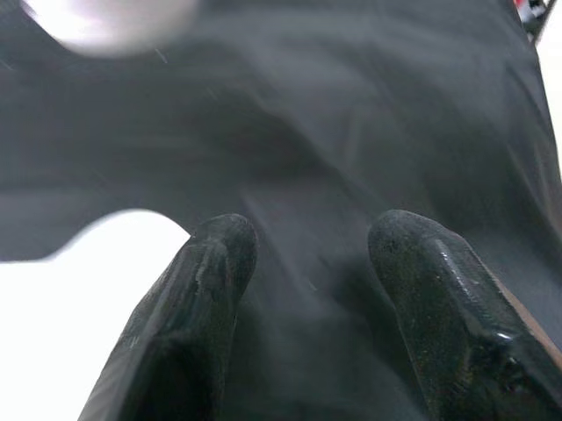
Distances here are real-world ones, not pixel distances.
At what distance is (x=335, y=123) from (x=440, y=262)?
0.11m

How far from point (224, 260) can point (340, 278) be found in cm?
6.0

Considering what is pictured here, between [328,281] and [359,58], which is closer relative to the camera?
[328,281]

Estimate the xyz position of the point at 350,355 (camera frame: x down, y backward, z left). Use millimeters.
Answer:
(46, -110, -20)

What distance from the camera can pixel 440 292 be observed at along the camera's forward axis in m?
0.07

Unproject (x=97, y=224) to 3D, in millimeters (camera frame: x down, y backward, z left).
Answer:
(7, -138, 74)

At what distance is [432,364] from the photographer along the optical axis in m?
0.07

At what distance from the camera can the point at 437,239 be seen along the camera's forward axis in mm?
73

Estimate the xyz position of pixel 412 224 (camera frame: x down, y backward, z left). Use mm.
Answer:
(4, -82, -29)

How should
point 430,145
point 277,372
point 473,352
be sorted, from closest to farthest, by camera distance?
point 473,352, point 277,372, point 430,145

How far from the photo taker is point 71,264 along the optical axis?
0.13 meters

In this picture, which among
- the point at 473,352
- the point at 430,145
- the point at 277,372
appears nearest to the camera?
the point at 473,352

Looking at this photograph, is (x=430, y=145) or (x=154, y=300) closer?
(x=154, y=300)

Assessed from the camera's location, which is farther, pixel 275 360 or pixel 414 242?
pixel 275 360

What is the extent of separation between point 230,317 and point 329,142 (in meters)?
0.10

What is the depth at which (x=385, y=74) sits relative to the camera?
0.602 feet

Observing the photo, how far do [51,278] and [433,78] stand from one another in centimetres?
19.1

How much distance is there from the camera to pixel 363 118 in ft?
0.55

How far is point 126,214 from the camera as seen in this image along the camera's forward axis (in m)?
0.14

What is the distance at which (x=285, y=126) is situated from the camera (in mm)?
158

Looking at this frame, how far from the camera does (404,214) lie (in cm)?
9.0

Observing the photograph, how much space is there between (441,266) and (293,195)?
0.08 meters
